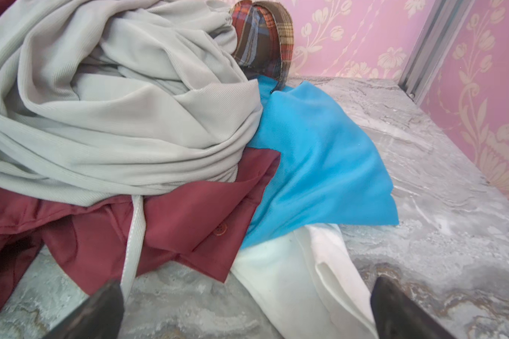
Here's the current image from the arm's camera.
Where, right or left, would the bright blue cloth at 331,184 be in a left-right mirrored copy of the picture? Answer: left
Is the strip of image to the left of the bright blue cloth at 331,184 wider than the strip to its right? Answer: yes
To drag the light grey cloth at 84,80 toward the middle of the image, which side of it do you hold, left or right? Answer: right
